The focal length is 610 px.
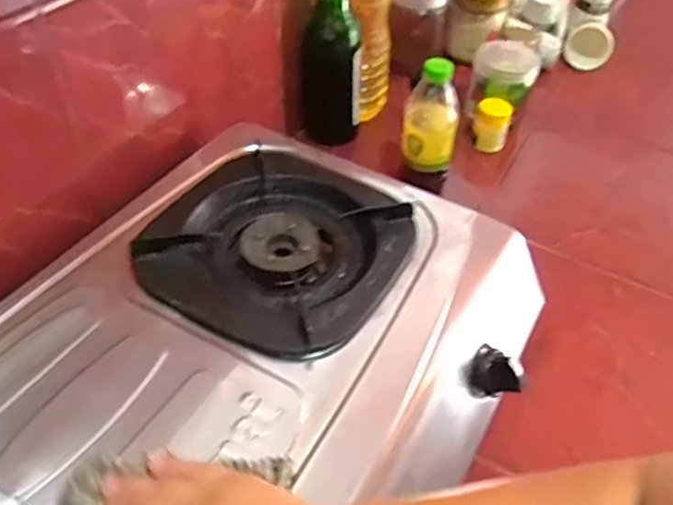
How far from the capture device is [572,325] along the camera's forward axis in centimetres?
69.2

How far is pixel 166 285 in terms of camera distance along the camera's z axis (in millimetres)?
521

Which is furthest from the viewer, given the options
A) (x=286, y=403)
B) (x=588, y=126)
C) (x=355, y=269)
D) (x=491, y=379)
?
(x=588, y=126)

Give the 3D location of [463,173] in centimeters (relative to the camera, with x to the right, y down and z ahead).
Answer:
(19.3, -12.0, 92.0)

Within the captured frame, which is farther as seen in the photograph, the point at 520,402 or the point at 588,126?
the point at 588,126

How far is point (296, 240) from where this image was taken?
1.918 feet

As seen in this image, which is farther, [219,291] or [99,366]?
[219,291]

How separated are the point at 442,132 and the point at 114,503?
22.81 inches

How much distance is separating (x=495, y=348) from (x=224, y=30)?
1.514ft

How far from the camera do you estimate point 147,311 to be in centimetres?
50.7

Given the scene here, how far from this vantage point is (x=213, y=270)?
0.54 metres

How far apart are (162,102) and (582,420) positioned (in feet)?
1.72

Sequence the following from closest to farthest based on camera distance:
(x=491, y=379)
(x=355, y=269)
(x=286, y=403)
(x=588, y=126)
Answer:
1. (x=286, y=403)
2. (x=491, y=379)
3. (x=355, y=269)
4. (x=588, y=126)

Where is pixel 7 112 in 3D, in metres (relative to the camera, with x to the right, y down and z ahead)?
(-0.252, -0.108, 0.495)

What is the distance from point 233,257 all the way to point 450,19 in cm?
65.9

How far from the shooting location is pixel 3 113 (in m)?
0.49

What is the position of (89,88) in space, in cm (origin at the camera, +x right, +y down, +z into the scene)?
(-21.3, -14.2, 55.2)

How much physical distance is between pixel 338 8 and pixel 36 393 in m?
0.56

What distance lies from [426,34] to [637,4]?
766 millimetres

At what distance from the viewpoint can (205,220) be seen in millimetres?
564

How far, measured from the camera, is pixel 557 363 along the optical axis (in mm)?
646

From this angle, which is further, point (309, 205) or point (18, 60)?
point (309, 205)

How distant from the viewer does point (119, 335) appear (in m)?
0.49
